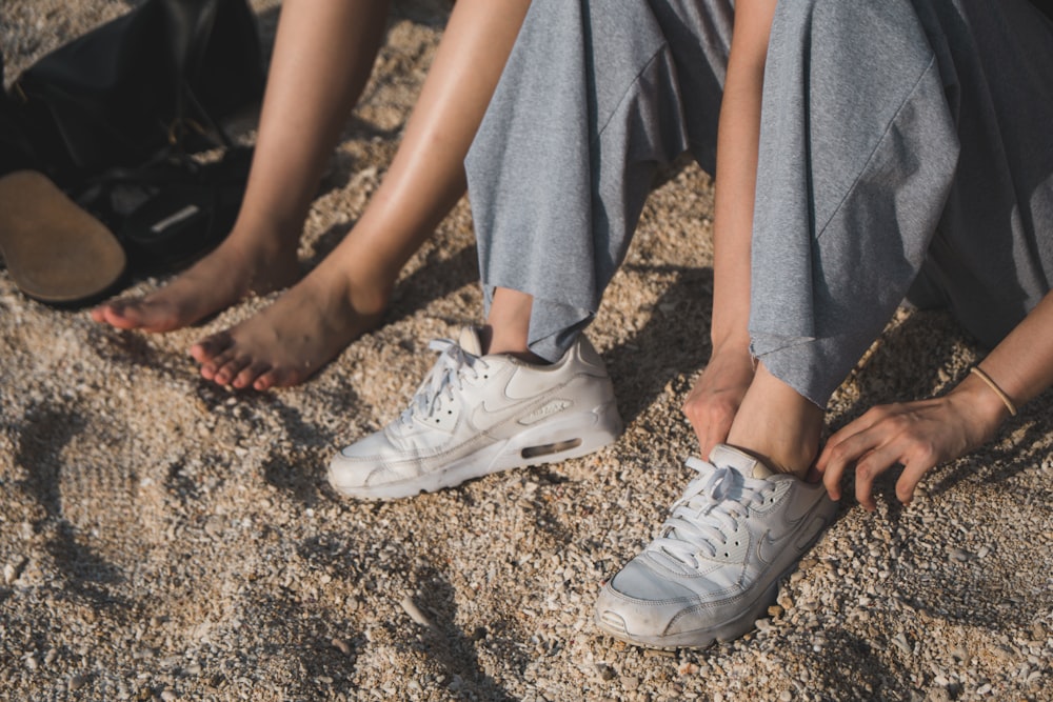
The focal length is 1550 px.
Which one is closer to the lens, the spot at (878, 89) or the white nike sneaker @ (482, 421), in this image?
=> The spot at (878, 89).
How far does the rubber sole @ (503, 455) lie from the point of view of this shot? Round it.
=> It's 139 centimeters away.
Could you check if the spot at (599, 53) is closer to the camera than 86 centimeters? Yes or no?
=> no
